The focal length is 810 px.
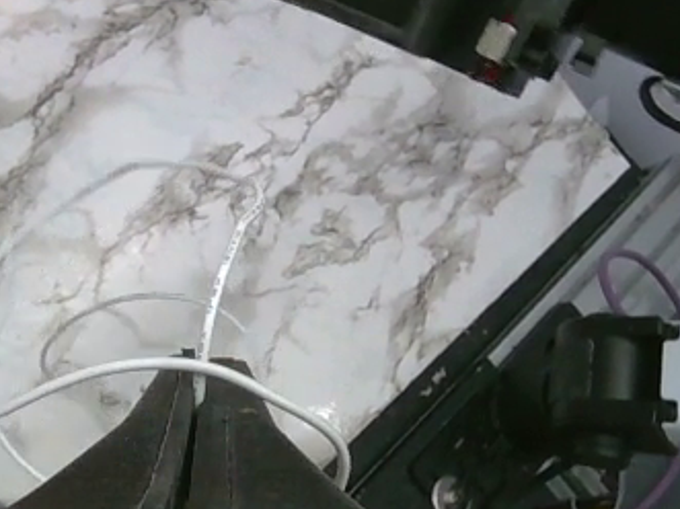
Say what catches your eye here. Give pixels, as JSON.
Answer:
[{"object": "cable", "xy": [120, 366]}]

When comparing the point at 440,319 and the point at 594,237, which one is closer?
the point at 440,319

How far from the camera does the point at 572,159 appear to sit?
712 mm

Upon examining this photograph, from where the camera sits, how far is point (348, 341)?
1.860 ft

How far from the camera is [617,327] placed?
492 millimetres

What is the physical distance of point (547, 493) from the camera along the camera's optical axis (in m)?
0.597

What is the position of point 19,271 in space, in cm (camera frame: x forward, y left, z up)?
(48.0, 19.9, -1.1)

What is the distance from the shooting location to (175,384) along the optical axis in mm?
123

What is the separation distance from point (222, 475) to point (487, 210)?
58.5 cm

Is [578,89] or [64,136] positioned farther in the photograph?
[578,89]

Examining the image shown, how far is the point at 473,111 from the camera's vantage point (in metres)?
0.680

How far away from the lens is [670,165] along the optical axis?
757mm

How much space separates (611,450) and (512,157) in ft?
0.918

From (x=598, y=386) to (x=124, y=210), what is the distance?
1.024 feet

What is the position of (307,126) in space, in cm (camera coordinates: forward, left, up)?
(60.5, 2.6, 9.5)

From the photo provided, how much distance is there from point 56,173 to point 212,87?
13.4 cm

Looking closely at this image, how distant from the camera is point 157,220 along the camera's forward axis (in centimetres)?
53.0

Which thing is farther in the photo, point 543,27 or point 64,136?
point 64,136
